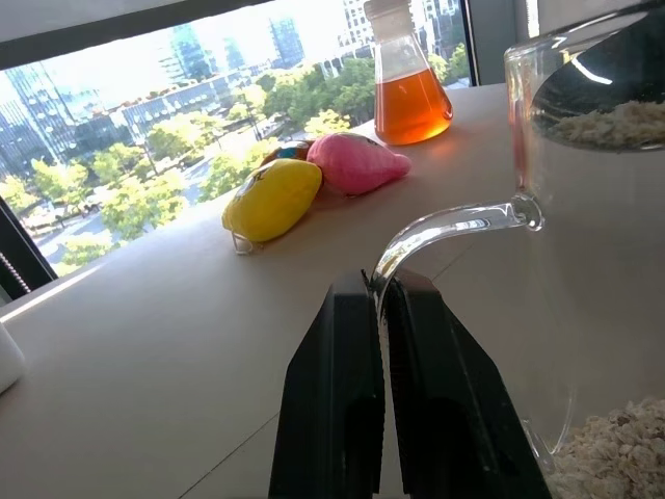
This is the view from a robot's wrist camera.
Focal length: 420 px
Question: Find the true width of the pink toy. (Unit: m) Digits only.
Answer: 0.054

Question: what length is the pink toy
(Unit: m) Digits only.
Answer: 0.081

